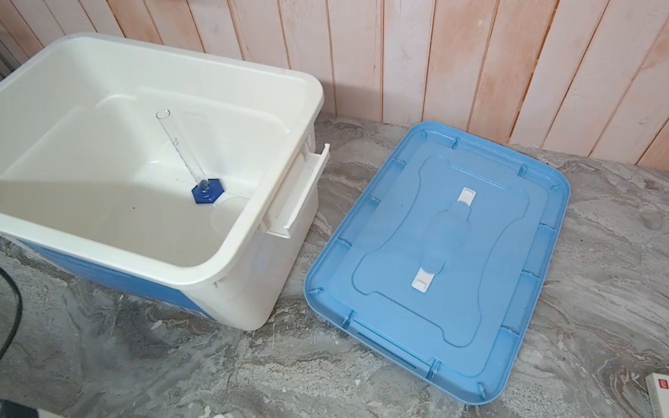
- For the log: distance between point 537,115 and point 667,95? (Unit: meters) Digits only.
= 0.151
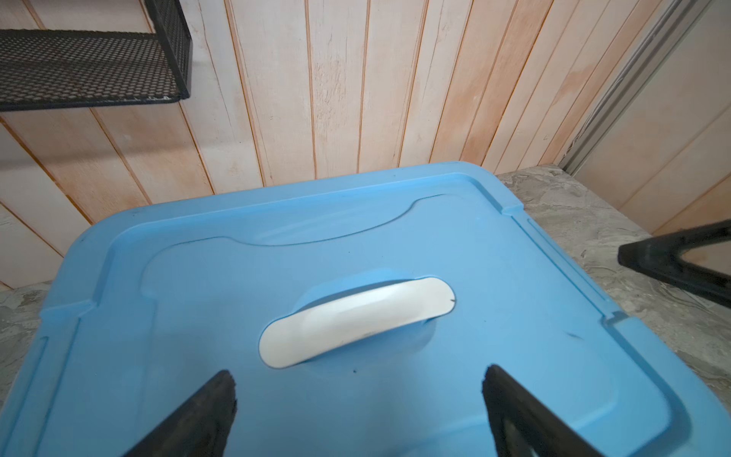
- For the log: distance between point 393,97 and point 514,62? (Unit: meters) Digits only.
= 0.210
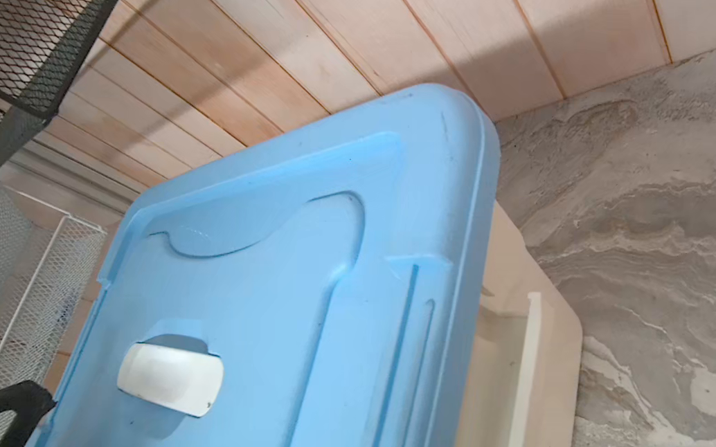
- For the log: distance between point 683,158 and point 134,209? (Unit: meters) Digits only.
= 0.381
